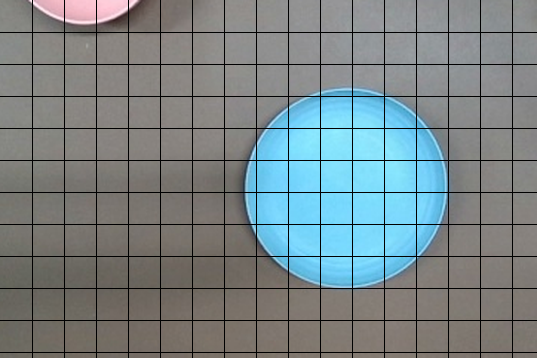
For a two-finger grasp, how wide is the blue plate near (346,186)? 205 millimetres
